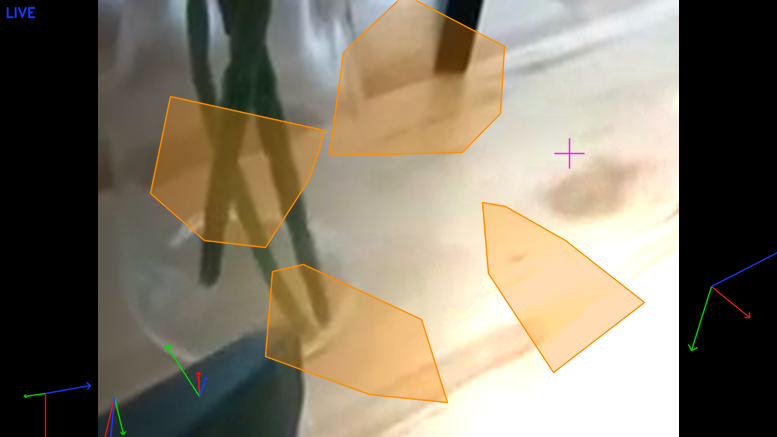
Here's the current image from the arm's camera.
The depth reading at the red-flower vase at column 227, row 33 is 158 mm.
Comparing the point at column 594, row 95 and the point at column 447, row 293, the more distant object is the point at column 594, row 95.
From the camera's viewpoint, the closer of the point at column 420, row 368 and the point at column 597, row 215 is the point at column 420, row 368.
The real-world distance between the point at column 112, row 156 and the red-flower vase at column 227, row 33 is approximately 98 mm.
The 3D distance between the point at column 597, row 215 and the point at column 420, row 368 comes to 78 mm.
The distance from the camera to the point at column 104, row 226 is 233 mm.
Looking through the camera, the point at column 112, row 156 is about 243 mm away.
